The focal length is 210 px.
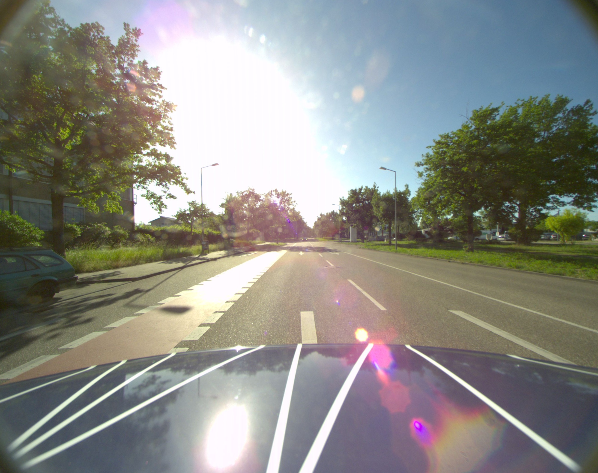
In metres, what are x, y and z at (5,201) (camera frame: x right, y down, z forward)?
(-20.24, -2.55, 14.44)

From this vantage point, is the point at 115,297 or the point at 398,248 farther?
the point at 398,248

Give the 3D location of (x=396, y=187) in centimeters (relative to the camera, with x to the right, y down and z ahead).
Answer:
(986, -529, 2154)

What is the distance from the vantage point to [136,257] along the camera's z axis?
1271cm

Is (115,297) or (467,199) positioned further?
(467,199)

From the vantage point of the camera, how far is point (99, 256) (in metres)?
11.5

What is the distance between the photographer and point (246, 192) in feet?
152

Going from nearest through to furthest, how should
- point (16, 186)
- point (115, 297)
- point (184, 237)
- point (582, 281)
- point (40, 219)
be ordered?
1. point (115, 297)
2. point (582, 281)
3. point (16, 186)
4. point (40, 219)
5. point (184, 237)

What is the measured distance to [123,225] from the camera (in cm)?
2385

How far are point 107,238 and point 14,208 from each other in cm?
733

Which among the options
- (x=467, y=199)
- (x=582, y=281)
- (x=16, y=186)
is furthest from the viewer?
(x=16, y=186)

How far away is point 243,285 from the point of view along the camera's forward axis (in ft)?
24.7

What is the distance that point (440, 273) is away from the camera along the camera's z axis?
951 centimetres

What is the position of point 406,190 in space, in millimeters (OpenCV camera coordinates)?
(13270, -6057, 26182)

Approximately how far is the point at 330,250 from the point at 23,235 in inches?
888

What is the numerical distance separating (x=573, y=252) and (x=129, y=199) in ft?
135

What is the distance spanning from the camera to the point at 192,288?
730 centimetres

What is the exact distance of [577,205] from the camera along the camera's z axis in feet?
47.0

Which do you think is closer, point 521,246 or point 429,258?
point 429,258

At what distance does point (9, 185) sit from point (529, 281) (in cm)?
3002

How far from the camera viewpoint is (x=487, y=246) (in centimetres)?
2163

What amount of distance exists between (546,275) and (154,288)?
15.3 meters

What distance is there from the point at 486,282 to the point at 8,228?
21.3 m
